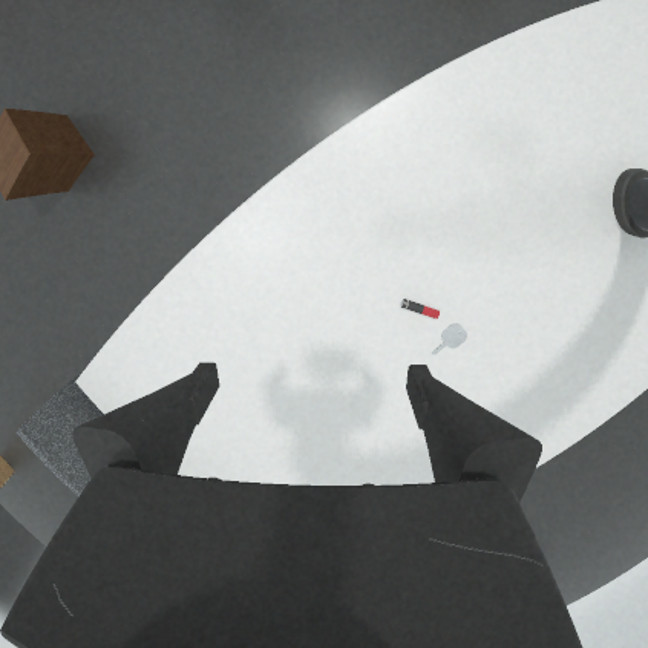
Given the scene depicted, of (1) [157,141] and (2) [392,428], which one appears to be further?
(1) [157,141]

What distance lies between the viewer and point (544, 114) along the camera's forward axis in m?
0.289

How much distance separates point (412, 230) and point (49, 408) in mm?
569

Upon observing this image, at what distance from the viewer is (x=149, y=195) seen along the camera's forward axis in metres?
1.178

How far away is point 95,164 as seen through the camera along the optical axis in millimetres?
1133

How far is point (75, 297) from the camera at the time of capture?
1353mm

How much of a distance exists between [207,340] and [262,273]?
0.113 m

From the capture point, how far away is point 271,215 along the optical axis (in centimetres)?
35.8

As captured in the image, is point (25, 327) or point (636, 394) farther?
point (25, 327)

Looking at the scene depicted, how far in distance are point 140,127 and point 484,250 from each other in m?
1.329

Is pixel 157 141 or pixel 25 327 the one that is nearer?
pixel 157 141

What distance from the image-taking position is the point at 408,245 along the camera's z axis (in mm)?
360

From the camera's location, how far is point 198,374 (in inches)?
4.97

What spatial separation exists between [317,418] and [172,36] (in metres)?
1.442

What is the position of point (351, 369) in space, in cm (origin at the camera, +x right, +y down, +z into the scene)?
(3.3, 5.5, 41.8)

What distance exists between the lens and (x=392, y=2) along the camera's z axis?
86.1cm

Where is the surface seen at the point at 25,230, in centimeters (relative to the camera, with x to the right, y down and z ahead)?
(-146.2, -47.7, 124.3)
